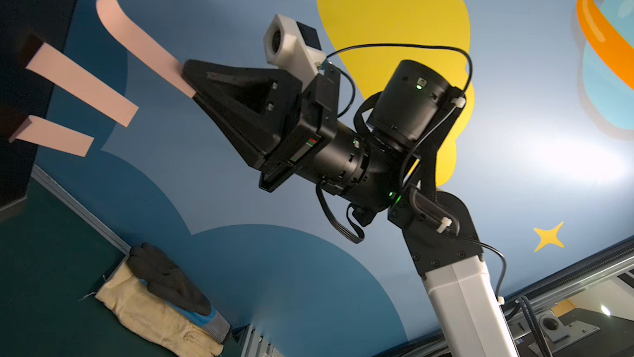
Width of the black glove at 153,267 greater than 3.8 centimetres? (yes/no) Yes.
What depth does the camera see the beige fabric glove at 148,316 at? About 48.2 centimetres.
Need the farther of the black glove at 153,267 and the pale pink paper sticky note at 37,131 from the camera. The black glove.
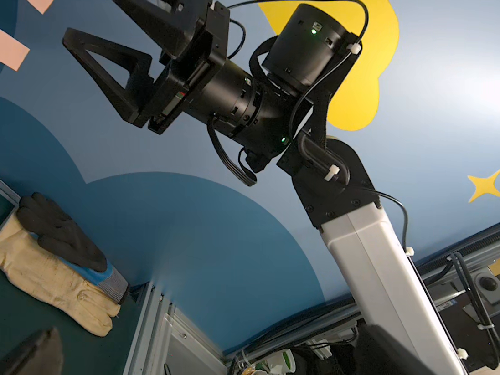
What depth does the camera see the black glove at 41,217 at? About 51.5 centimetres.
